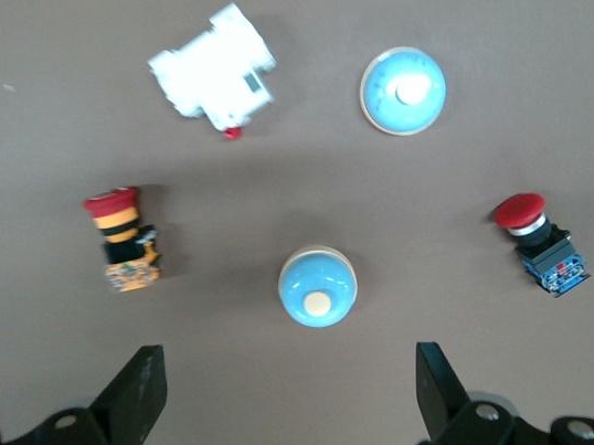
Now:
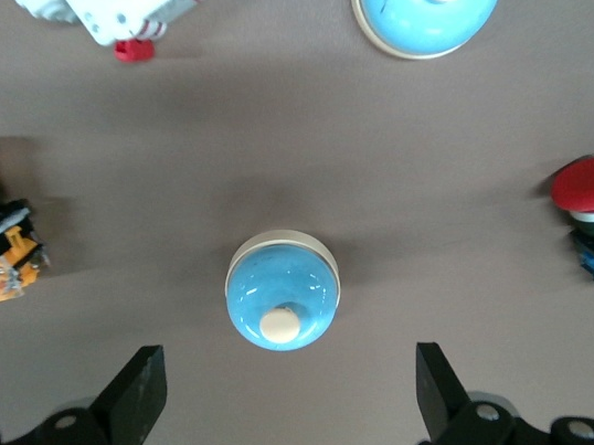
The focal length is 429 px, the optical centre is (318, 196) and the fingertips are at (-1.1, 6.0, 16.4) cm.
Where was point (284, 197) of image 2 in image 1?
[319, 223]
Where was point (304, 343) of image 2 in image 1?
[332, 321]
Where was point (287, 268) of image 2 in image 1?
[321, 268]
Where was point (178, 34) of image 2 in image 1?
[256, 122]
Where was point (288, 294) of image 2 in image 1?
[322, 284]
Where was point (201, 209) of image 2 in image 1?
[264, 231]
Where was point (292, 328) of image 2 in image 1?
[325, 305]
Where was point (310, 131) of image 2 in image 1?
[336, 181]
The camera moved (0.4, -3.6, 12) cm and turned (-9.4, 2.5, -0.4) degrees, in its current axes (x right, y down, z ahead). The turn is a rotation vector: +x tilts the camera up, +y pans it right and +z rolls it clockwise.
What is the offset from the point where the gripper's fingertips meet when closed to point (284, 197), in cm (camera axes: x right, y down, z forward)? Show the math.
Match in image 1: (319, 223)
Lens distortion: small
Corrected for the turn = (319, 223) rotated by (9.4, -2.5, 0.4) degrees = (300, 152)
Parallax in y = 152 − 197 = -45 px
Pixels from centre = 152 − 196 = -44 px
Depth = (focal length × move down − pixels from centre × move ahead) / parallax = (429 × (-3.6) − (-44) × 12) / (-45) = (-1544.4 − (-528)) / (-45) = -1016.4 / (-45) = 22.6 cm
Right of the camera = (x − centre x) × depth / focal length = (284 − 318) × 22.6 / 429 = -1.8 cm
Down from the camera = (y − centre y) × depth / focal length = (197 − 196) × 22.6 / 429 = 0.1 cm
From the fingertips = (right, down, depth) − fingertips = (-1.8, 0.1, 22.6) − (-1.1, 6.0, 16.4) = (-0.7, -5.9, 6.2) cm
Between the fingers? no
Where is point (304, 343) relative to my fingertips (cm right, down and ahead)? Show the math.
Match in image 1: (332, 321)
Lens distortion: small
Corrected for the turn = (332, 321) rotated by (9.4, -2.5, 0.4) degrees = (312, 247)
Parallax in y = 247 − 343 = -96 px
Pixels from centre = 247 − 196 = 51 px
Depth = (focal length × move down − pixels from centre × move ahead) / parallax = (429 × (-3.6) − 51 × 12) / (-96) = (-1544.4 − 612) / (-96) = -2156.4 / (-96) = 22.5 cm
Right of the camera = (x − centre x) × depth / focal length = (304 − 318) × 22.5 / 429 = -0.7 cm
Down from the camera = (y − centre y) × depth / focal length = (343 − 196) × 22.5 / 429 = 7.7 cm
From the fingertips = (right, down, depth) − fingertips = (-0.7, 7.7, 22.5) − (-1.1, 6.0, 16.4) = (0.4, 1.7, 6.1) cm
Between the fingers? no
